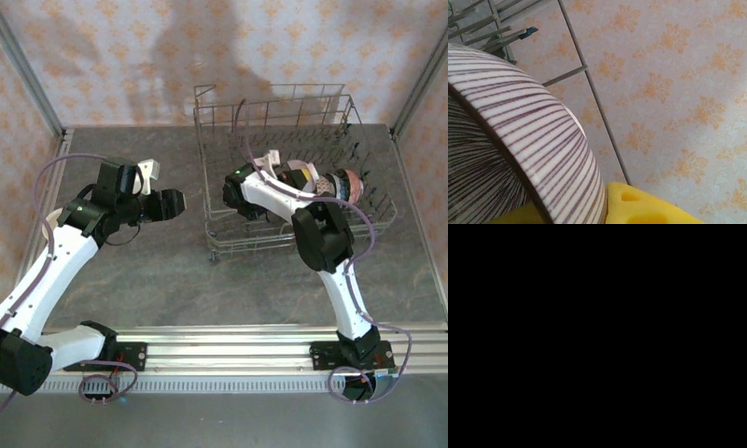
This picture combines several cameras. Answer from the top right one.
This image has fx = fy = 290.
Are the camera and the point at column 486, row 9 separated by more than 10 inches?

yes

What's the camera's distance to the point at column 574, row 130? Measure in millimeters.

The depth is 80 millimeters.

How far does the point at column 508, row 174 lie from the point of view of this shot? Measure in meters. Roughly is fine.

That's 0.13 meters.

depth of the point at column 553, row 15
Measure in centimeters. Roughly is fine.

57 centimeters from the camera.

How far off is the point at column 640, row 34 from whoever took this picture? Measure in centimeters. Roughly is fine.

52 centimeters, roughly.

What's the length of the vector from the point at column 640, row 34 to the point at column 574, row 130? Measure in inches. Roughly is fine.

Around 19 inches, point to point.

